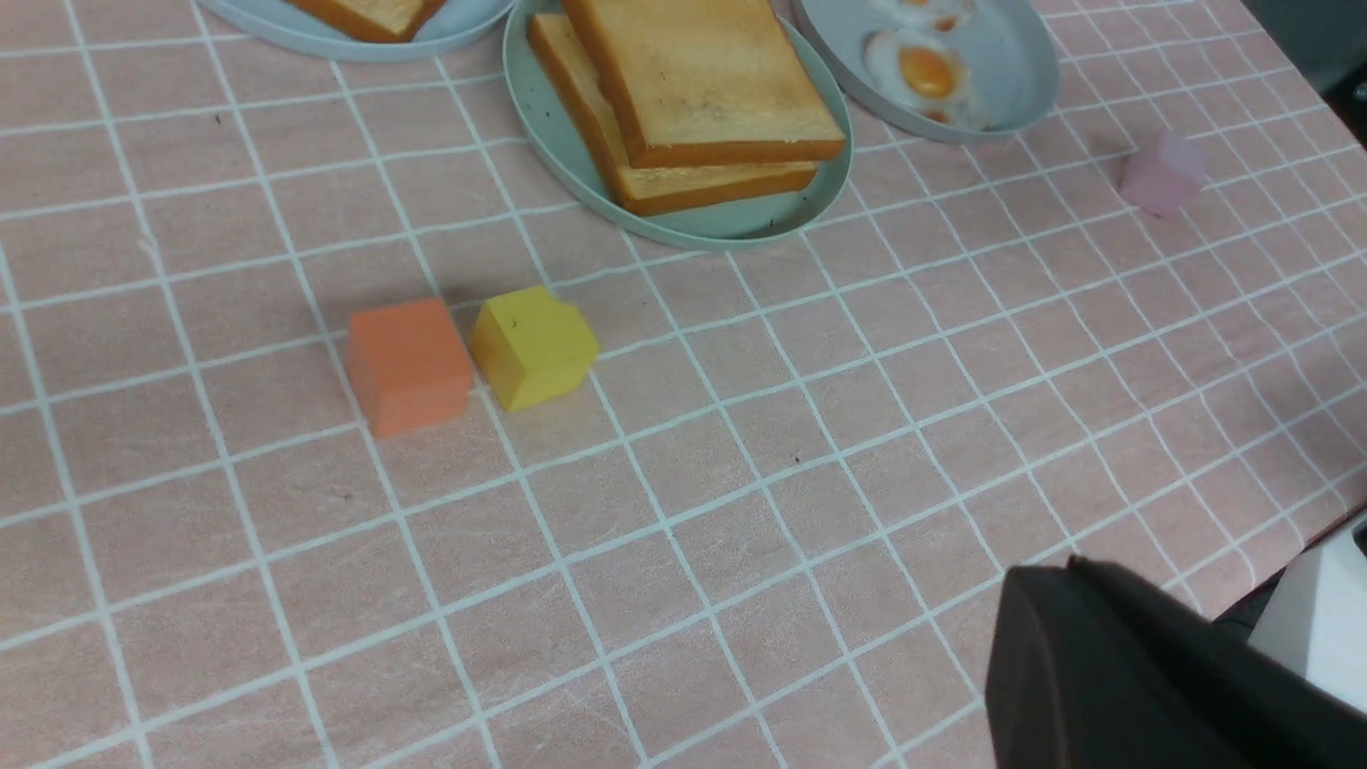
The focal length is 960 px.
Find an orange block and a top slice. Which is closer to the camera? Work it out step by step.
Orange block: at (410, 370), depth ≈ 34.8 cm
Top slice: at (705, 83), depth ≈ 45.9 cm
Comparison: 34.8 < 45.9
Answer: orange block
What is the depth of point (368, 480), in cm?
36.1
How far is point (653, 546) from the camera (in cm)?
38.8
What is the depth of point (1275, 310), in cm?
61.6
